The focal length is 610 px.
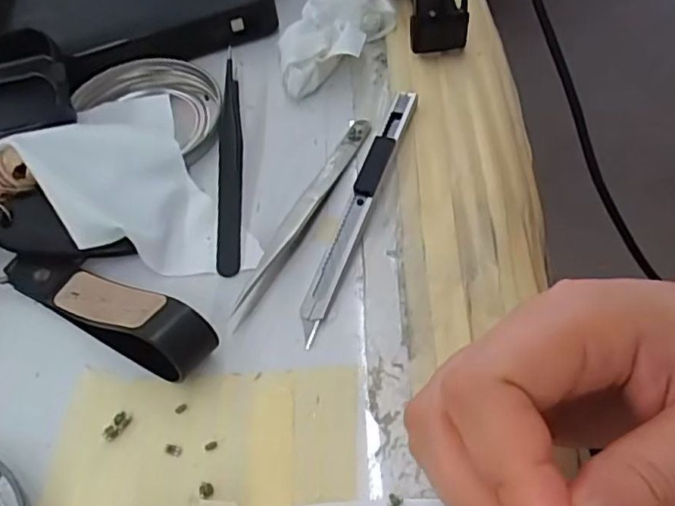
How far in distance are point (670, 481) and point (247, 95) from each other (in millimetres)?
269

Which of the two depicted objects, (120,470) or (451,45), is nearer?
(120,470)

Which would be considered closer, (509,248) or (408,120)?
(509,248)

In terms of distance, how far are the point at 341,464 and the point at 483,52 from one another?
231 mm

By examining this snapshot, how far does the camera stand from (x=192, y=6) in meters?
0.34

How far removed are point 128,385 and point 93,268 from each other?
0.188ft

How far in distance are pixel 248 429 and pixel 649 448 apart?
14.0 centimetres

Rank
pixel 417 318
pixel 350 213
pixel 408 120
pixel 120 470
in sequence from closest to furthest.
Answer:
1. pixel 120 470
2. pixel 417 318
3. pixel 350 213
4. pixel 408 120

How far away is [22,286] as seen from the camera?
265 millimetres

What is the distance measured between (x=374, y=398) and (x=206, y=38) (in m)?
0.23

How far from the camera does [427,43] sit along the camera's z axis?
1.059 ft

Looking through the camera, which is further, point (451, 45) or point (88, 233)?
point (451, 45)

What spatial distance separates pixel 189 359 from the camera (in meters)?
0.22

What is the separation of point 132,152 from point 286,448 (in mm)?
157

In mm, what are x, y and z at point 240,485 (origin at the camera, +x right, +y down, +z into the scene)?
(-34, 82, 214)

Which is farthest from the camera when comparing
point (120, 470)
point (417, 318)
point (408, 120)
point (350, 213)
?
point (408, 120)

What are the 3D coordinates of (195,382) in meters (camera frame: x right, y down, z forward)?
(-0.054, 0.050, 0.237)

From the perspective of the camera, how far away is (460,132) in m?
0.29

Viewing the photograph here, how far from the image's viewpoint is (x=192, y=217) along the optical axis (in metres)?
0.28

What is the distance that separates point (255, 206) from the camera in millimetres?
287

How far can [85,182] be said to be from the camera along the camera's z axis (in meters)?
0.27

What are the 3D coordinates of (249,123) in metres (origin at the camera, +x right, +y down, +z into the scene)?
(-0.044, -0.066, 0.317)

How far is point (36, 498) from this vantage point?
217mm
